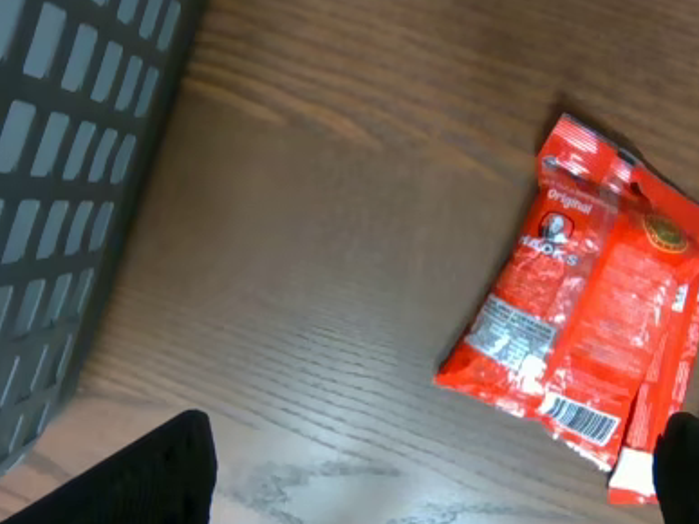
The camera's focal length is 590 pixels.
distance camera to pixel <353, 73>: 0.345 meters
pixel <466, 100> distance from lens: 0.335 meters
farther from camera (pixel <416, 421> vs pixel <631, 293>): pixel <416, 421>
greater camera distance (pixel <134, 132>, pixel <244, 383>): pixel <244, 383>
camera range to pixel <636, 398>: 0.313 meters
